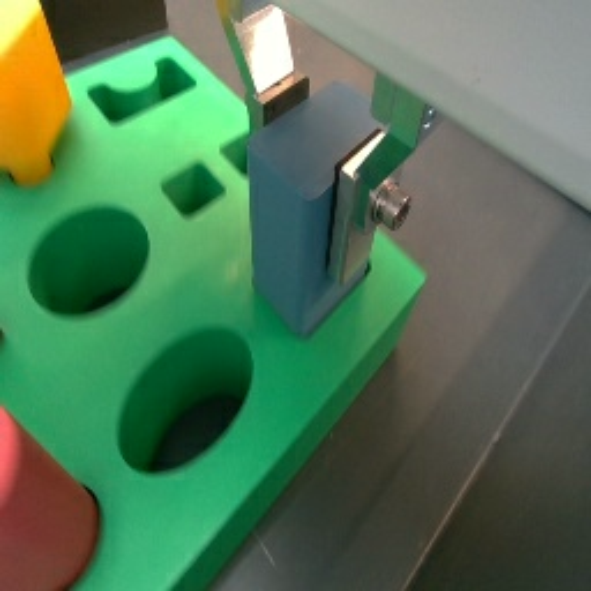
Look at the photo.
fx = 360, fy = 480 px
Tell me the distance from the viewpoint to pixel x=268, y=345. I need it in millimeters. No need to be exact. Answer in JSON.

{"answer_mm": 156}

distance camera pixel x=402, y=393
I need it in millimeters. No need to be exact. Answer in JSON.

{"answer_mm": 206}

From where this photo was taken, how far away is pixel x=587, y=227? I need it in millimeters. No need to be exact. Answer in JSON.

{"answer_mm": 285}

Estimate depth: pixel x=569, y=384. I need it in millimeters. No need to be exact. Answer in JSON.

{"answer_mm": 215}

